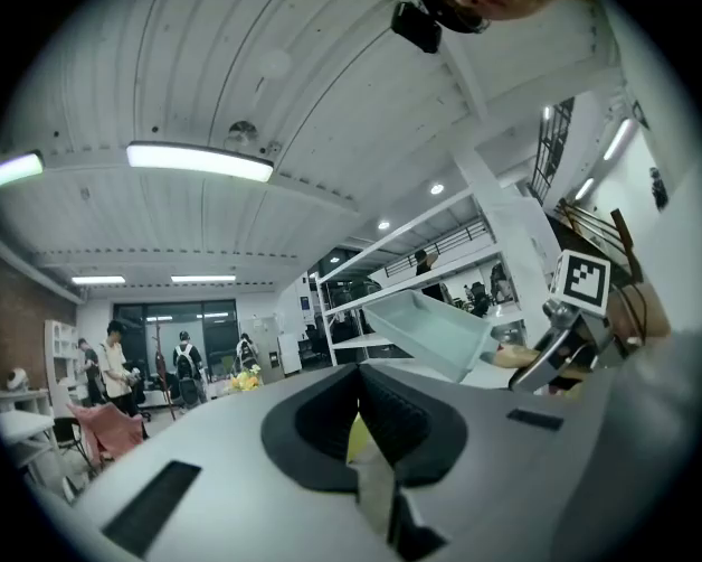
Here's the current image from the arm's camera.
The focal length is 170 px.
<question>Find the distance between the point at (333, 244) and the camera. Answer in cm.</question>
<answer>roughly 301.9 centimetres</answer>
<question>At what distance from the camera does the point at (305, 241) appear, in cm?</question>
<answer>roughly 317.7 centimetres</answer>
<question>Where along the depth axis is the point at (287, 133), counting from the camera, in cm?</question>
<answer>roughly 120.3 centimetres</answer>
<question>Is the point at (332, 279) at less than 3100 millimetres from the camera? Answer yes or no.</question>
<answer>yes</answer>
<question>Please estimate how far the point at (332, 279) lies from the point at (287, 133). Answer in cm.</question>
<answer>roughly 168.6 centimetres</answer>
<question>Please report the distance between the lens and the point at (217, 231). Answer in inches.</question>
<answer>roughly 83.0 inches</answer>
